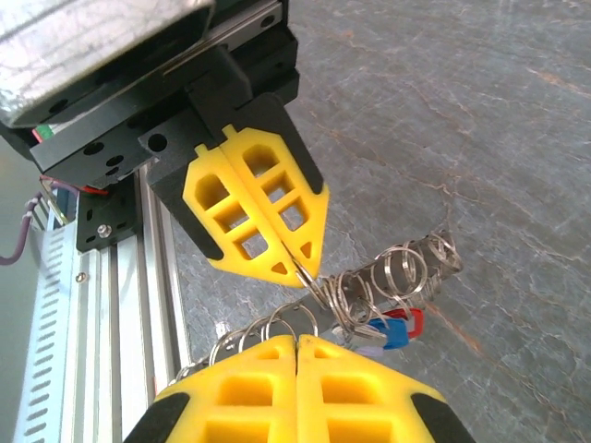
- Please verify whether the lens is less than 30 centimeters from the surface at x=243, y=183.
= yes
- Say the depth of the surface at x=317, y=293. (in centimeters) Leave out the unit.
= 14.4
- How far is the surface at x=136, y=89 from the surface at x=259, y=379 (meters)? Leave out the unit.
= 0.096
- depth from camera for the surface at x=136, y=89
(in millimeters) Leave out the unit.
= 115
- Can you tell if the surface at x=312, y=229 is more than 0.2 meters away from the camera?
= no
